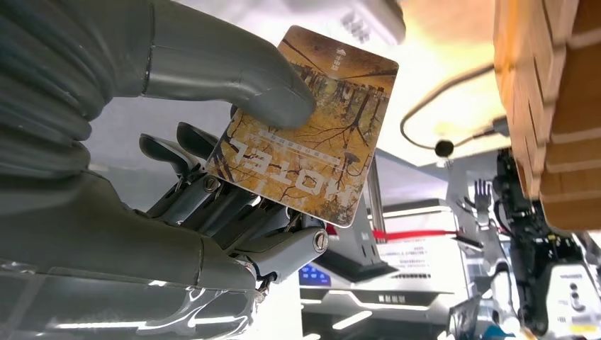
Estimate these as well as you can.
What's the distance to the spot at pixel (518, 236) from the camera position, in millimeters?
1729 mm
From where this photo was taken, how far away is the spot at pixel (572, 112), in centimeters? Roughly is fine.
13 cm
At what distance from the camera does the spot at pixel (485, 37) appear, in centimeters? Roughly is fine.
22 cm
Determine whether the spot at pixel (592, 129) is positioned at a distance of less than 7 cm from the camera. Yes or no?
No
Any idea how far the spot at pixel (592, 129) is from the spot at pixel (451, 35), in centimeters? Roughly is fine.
12 cm
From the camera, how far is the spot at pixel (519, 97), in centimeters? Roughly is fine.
16 cm
